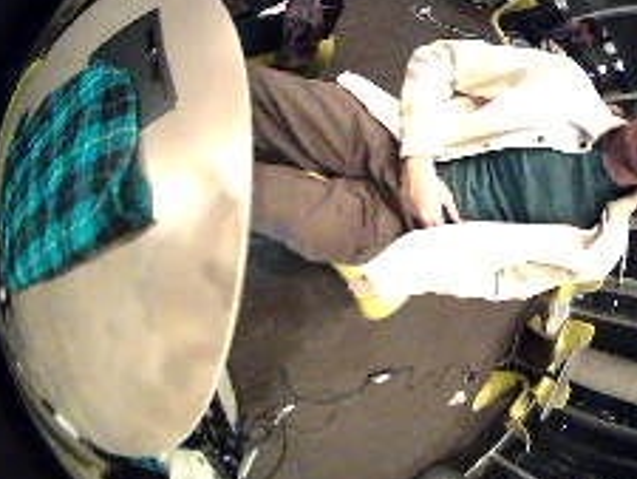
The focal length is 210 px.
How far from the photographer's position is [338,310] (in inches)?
41.41

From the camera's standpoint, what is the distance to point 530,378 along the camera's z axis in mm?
1374

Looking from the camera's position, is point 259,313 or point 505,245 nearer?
point 505,245

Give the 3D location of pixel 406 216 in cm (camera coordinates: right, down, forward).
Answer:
(17.5, -4.6, 40.1)

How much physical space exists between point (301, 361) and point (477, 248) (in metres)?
1.015

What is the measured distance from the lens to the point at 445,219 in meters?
0.399

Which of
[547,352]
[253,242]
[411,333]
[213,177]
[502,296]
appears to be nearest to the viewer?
[213,177]

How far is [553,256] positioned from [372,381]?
1.212 meters

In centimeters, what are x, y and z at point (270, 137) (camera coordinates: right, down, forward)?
(-11.6, -22.6, 45.5)

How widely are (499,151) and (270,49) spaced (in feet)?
2.068

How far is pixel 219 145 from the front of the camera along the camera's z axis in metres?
0.216

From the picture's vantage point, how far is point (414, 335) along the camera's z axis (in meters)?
1.179

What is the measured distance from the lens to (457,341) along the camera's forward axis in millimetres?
1286

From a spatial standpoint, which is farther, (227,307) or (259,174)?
(259,174)

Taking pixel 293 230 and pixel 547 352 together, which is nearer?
pixel 293 230

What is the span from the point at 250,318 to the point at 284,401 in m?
0.534

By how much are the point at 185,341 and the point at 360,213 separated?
0.349m

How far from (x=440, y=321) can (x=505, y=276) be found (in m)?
1.007

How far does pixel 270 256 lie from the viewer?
0.962m

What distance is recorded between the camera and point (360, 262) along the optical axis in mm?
447

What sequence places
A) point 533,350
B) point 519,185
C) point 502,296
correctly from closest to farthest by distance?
point 519,185 < point 502,296 < point 533,350

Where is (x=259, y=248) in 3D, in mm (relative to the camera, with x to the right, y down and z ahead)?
(-264, 38, 948)

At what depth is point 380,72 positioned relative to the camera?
3.245 ft
